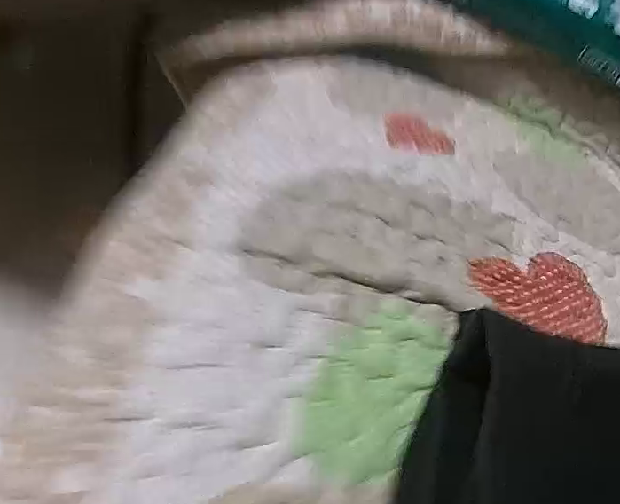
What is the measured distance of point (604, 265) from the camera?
0.306 metres

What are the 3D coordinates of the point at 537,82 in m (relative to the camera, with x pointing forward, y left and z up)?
(0.395, -0.174, 0.142)

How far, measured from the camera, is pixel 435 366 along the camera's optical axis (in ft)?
0.764

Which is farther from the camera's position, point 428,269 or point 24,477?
point 428,269

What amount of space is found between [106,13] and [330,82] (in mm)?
186

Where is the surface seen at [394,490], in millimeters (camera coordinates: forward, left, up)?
(191, -31, -90)

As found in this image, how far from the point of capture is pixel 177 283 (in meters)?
0.238

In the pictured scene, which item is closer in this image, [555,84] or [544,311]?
[544,311]

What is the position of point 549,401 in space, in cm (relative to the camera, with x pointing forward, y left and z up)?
(15.9, -7.7, -4.6)

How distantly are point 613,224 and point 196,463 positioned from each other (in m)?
0.308

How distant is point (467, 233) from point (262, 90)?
15.4 cm

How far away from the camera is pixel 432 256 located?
268 millimetres

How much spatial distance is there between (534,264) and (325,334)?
0.133 meters

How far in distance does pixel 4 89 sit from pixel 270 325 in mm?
814

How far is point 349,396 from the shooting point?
0.705ft

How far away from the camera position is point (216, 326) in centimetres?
22.5

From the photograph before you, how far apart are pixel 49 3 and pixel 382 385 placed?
0.362m

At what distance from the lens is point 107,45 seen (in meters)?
0.901

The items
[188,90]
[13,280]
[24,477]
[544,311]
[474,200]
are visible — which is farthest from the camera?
[13,280]

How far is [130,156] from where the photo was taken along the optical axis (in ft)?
1.958

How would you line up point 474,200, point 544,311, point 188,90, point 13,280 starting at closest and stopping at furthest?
1. point 544,311
2. point 474,200
3. point 188,90
4. point 13,280

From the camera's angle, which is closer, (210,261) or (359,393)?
(359,393)

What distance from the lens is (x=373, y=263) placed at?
25.7cm
